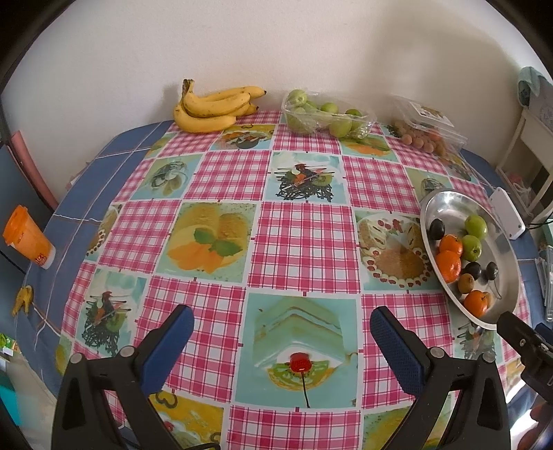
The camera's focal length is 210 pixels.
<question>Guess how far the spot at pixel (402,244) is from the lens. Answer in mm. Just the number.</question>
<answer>250</answer>
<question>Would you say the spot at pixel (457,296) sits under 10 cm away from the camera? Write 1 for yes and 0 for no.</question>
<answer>0</answer>
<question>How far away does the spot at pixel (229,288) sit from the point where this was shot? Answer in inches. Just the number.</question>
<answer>8.8</answer>
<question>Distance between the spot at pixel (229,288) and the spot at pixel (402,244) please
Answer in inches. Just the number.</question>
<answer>8.8</answer>
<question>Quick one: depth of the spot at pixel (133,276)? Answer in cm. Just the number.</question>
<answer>22.8</answer>
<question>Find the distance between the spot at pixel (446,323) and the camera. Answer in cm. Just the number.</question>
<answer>18.7</answer>
